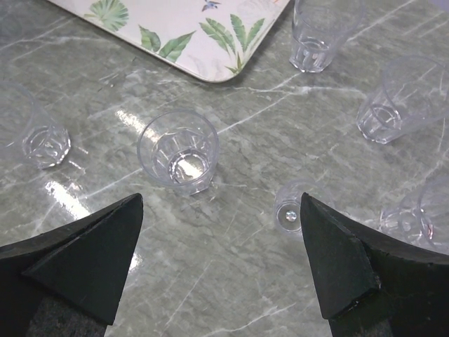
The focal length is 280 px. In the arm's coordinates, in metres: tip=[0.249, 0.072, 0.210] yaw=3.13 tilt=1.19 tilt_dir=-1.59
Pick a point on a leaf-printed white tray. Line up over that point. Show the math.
Leaf-printed white tray: at (208, 38)
Going straight down, the gripper lands at: (227, 232)
Offset right in the image ≈ -0.030 m
Offset up in the image ≈ 0.291 m
Image right, in the arm's axes = (cos(yaw), sin(yaw)) = (cos(3.13), sin(3.13)) = (-1.000, 0.012)
Image up, in the arm's axes = (-sin(yaw), cos(yaw)) = (-0.012, -1.000)
Move = offset right × image right + offset up × image up = -0.030 × (-1.000, 0.012) + 0.291 × (-0.012, -1.000) = (0.027, -0.291) m
New position = tip + move = (0.249, 0.072) + (0.027, -0.291) = (0.276, -0.219) m
Distance to move = √(0.027² + (-0.291)²) = 0.292 m
Already lined up (within 0.02 m)? 0.292 ≥ 0.02, so no
